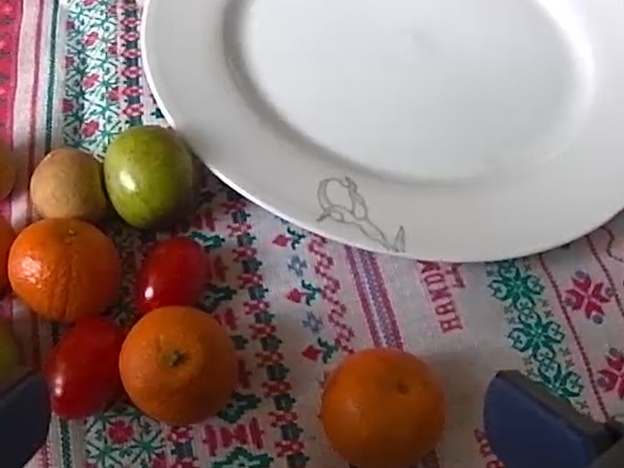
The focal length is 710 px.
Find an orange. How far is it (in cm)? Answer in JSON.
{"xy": [177, 362], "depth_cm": 17.9}
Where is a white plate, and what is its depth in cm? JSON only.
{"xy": [400, 65], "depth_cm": 26.4}
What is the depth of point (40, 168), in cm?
21.7
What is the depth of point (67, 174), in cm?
21.4
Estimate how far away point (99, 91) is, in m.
0.257
